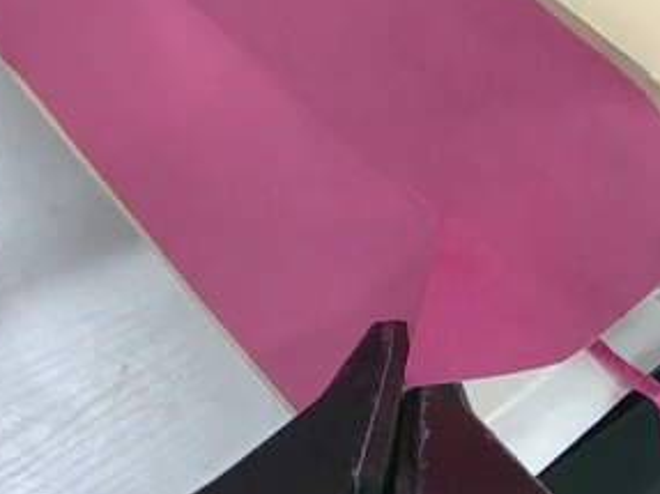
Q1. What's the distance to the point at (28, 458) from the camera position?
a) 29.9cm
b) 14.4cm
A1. a) 29.9cm

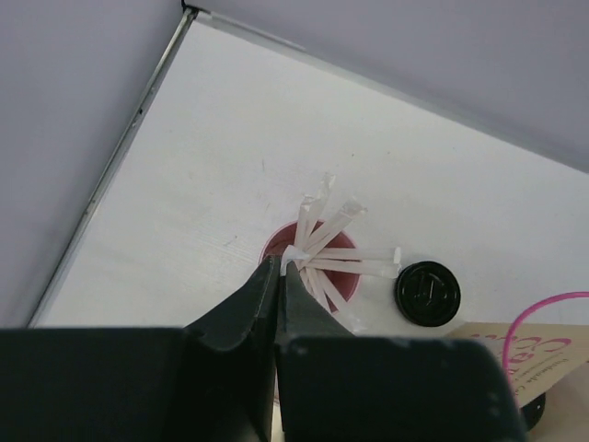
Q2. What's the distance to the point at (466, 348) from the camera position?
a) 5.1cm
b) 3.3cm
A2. b) 3.3cm

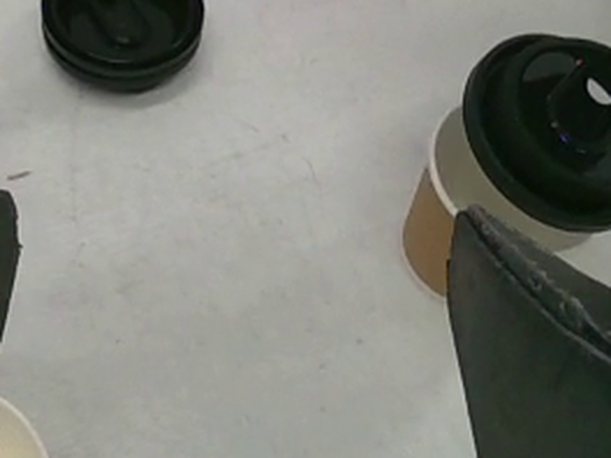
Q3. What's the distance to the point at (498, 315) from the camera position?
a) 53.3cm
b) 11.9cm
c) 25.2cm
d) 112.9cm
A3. b) 11.9cm

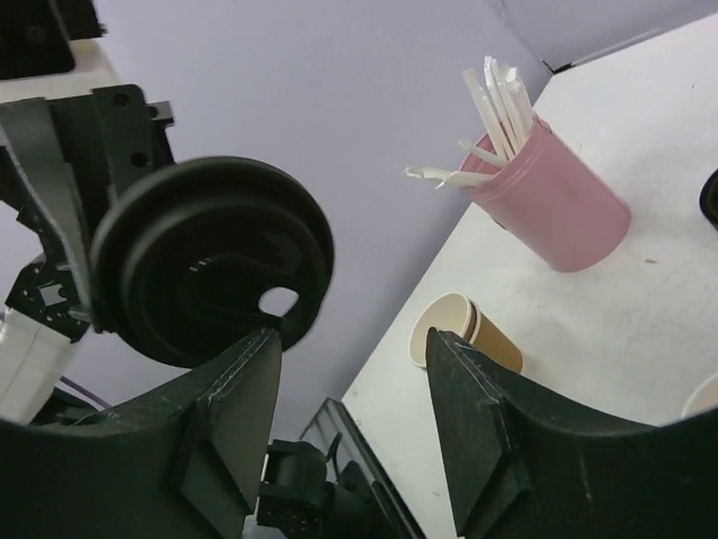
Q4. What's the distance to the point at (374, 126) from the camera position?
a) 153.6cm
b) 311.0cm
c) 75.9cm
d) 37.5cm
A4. c) 75.9cm

